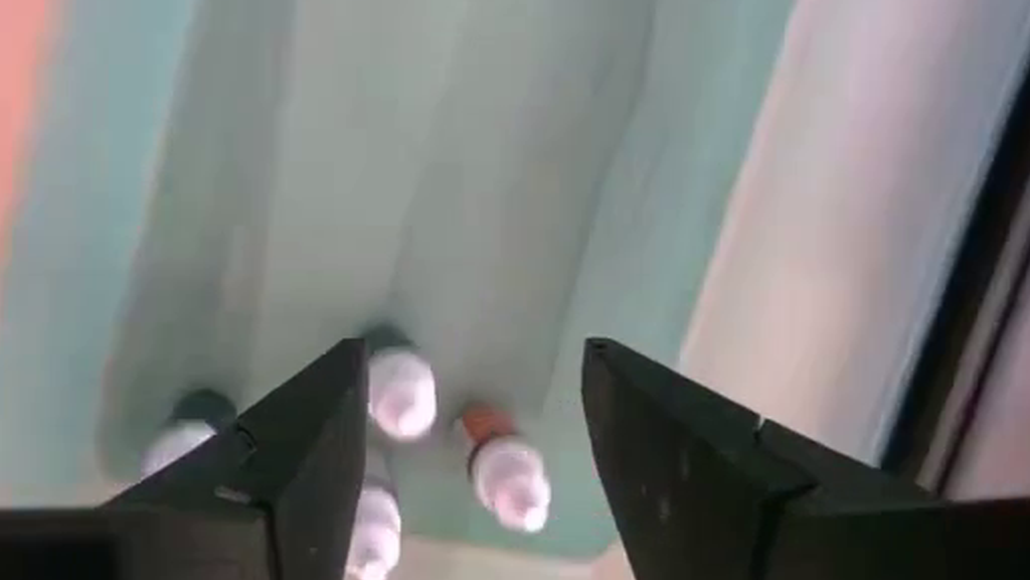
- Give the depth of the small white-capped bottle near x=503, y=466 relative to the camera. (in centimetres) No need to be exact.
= 17
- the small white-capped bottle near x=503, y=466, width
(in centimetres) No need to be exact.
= 2
